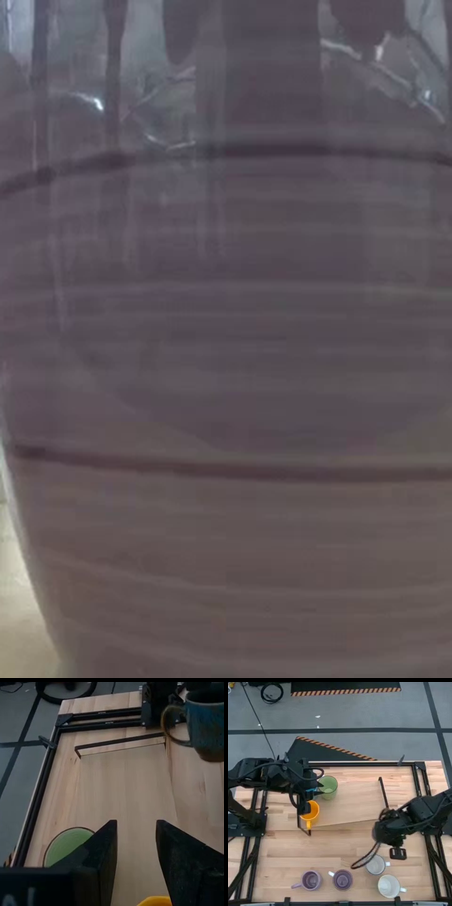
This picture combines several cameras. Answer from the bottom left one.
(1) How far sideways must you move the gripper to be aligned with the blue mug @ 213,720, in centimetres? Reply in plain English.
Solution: Measured left/right from the fingertips, the blue mug @ 213,720 sits 12.2cm right.
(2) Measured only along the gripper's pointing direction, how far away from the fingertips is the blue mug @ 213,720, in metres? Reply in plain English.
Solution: Only counting the approach direction, the blue mug @ 213,720 is forward of the fingertip plane by 0.212m.
